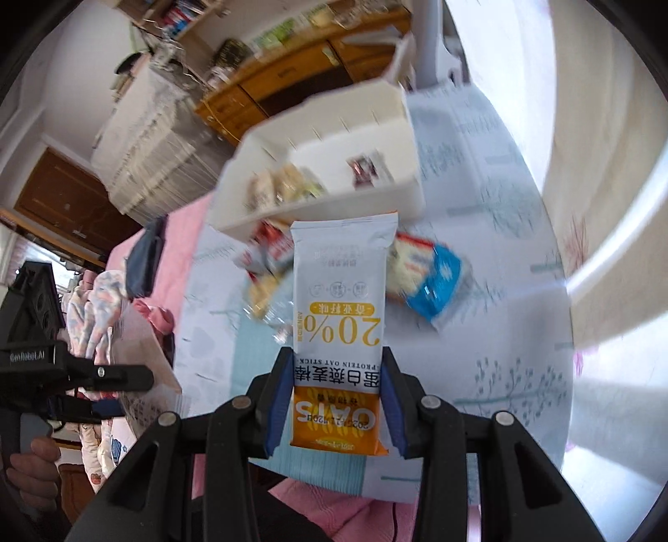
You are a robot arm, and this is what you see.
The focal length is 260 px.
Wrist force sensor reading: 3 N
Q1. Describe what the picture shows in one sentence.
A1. A black gripper holds a white and orange snack packet above a table with a leaf-print cloth, a white box and other packets, in a room with wooden furniture.

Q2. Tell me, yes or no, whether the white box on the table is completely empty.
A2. No, there are some small packets in it.

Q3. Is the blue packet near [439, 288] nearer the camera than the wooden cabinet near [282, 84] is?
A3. yes

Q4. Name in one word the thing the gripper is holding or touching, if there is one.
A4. Packet

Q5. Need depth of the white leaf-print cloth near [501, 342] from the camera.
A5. about 22.1 cm

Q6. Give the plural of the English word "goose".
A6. Geese

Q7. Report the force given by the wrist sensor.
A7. 3 N

